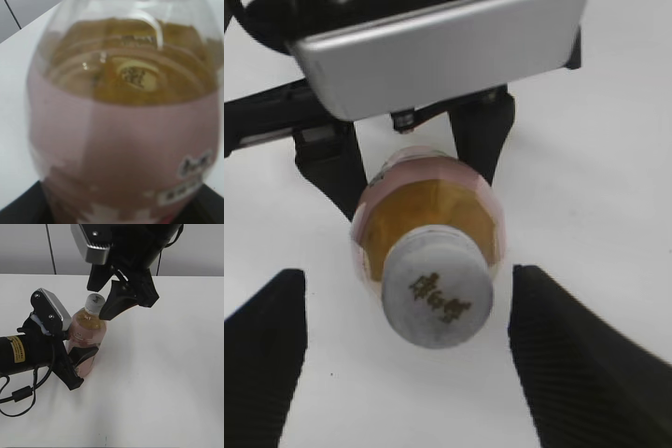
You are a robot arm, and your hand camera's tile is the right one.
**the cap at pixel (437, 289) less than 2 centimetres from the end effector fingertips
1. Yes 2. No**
1

